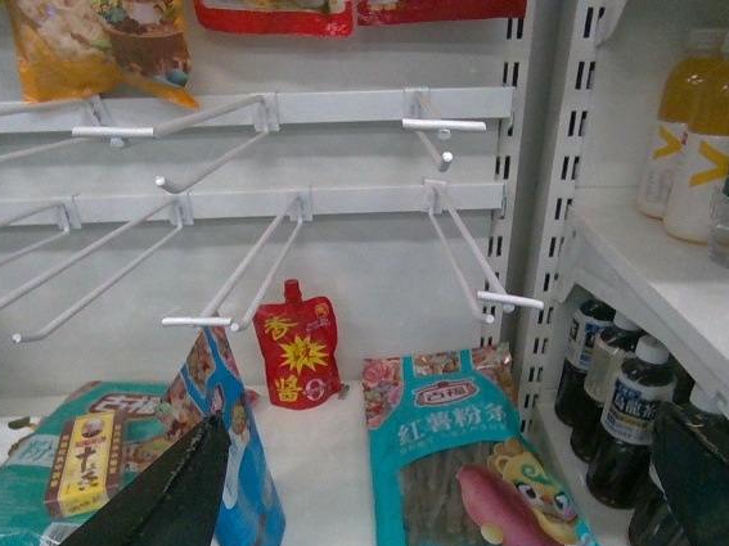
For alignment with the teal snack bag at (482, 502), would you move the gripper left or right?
right
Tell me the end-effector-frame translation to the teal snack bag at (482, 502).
right by 7.8 centimetres; down by 31.3 centimetres; forward by 24.5 centimetres
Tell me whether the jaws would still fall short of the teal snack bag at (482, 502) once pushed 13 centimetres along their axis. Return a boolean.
true
